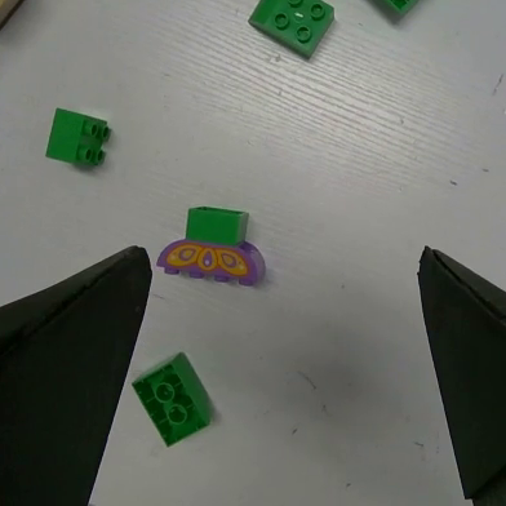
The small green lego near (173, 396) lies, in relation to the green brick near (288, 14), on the left side of it in the image.
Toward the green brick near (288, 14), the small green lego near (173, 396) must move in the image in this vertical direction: up.
